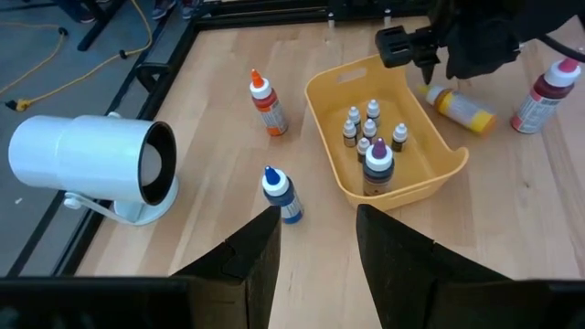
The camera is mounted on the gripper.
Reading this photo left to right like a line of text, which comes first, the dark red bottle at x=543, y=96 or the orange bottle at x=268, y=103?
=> the orange bottle
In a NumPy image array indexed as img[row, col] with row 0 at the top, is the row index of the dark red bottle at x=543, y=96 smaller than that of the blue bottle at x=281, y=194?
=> yes
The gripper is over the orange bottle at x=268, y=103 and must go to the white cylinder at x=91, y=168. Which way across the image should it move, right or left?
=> left
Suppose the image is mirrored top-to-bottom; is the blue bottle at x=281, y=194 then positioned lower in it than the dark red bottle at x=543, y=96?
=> no
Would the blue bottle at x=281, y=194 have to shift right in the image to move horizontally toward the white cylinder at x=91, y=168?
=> no
